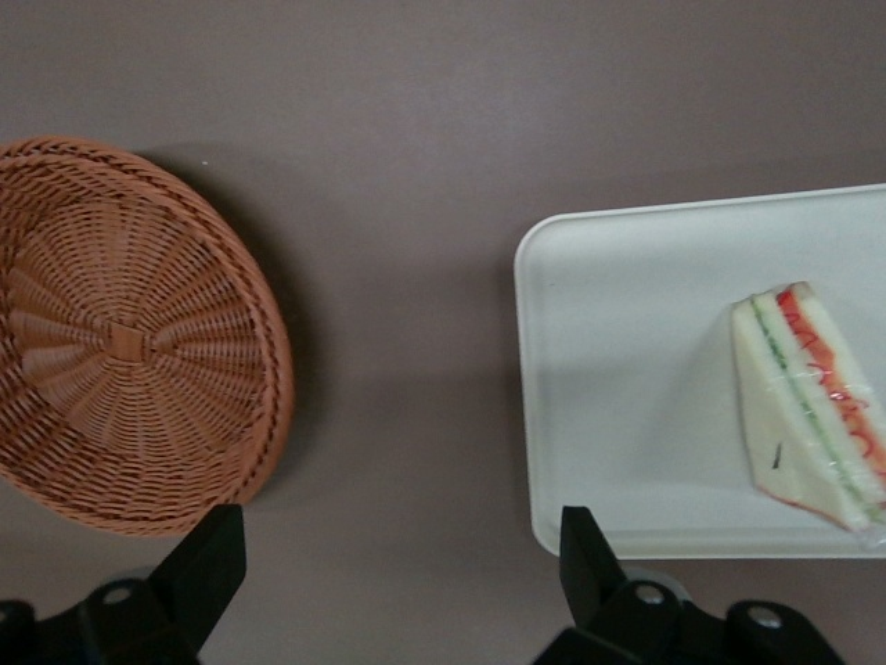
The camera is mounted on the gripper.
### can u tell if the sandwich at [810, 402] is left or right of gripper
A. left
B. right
B

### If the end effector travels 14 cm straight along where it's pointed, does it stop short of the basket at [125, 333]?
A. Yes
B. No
A

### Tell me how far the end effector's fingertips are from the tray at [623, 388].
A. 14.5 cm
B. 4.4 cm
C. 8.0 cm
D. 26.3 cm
D

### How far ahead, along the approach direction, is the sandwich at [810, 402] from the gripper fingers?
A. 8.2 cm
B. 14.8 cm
B

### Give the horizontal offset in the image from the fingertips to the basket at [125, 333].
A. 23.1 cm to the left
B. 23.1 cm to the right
A

